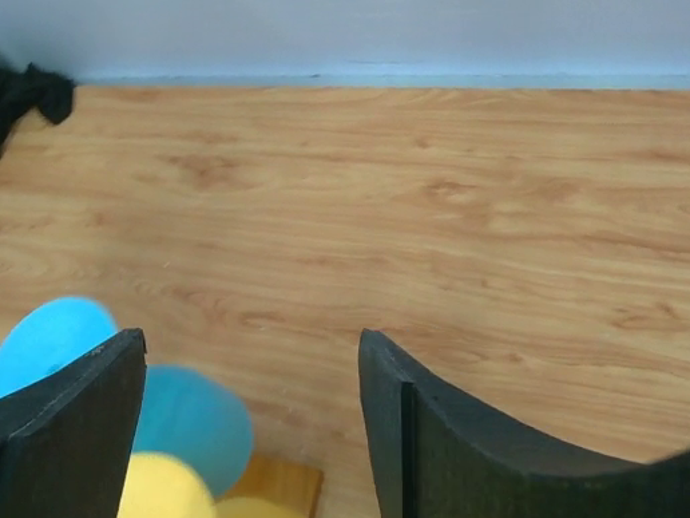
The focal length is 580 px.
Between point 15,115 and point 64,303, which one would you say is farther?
point 15,115

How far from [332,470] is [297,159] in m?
0.380

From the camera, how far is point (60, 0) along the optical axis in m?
0.788

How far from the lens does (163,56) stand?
2.797ft

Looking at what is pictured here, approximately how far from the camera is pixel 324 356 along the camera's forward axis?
0.604 metres

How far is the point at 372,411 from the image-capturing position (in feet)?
0.422

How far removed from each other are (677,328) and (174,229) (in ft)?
1.811

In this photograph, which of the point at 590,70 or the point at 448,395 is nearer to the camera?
the point at 448,395

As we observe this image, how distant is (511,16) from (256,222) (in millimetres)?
374

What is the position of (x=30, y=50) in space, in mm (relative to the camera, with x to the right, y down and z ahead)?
(-527, -350, 903)

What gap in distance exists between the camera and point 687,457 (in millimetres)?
39

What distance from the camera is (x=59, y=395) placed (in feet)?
0.298

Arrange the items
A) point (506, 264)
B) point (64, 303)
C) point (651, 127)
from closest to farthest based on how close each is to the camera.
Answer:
point (64, 303), point (506, 264), point (651, 127)

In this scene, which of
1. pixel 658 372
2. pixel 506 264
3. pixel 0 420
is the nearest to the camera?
pixel 0 420

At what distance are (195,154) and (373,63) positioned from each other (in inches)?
10.58

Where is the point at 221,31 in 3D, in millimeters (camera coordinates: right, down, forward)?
(-172, -314, 780)

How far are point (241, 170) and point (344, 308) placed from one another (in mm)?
248

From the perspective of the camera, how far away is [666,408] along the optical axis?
522mm

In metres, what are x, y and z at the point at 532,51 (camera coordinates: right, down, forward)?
(0.218, -0.244, 0.709)

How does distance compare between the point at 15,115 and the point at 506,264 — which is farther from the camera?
the point at 15,115

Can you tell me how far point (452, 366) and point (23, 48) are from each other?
0.852 metres

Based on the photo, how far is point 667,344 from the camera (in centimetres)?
54.7

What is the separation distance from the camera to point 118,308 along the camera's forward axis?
0.684 metres
